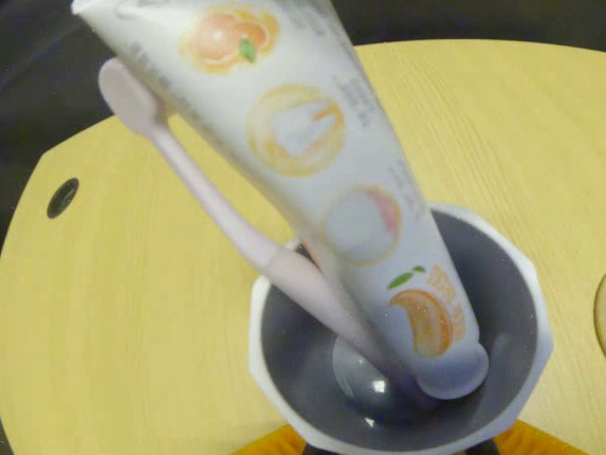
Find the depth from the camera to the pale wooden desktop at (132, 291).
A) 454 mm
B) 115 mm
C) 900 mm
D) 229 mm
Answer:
D
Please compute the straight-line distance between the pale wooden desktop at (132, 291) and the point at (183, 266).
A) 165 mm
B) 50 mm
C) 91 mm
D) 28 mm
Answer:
B
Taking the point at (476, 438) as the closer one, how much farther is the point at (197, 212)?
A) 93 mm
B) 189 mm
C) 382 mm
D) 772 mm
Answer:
B
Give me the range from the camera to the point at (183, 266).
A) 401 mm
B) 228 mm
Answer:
B
